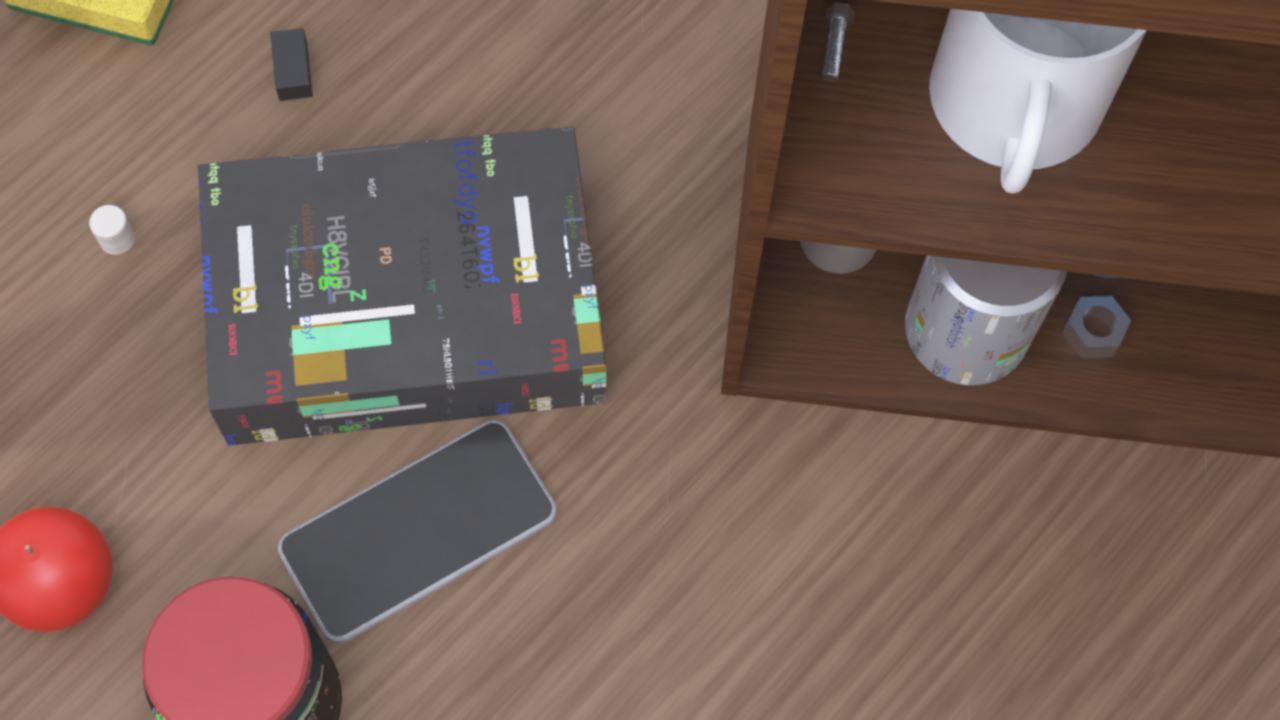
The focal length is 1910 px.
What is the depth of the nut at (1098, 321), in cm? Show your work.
Real size ≈ 4.1 cm
Edge pixels: (1082, 357), (1111, 296)
Size in the image = √((1111 − 1082)² + (357 − 296)²) = 68 px
Depth = focal length × real size ÷ size in the image = 1910 × 4.1 ÷ 68 = 115.2 cm
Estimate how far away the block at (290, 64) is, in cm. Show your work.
Real size ≈ 4.4 cm
Edge pixels: (287, 30), (294, 98)
Size in the image = √((294 − 287)² + (98 − 30)²) = 68 px
Depth = focal length × real size ÷ size in the image = 1910 × 4.4 ÷ 68 = 123.6 cm
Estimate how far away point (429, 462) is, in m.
1.10
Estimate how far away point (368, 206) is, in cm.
110.6
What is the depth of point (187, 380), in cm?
112.8
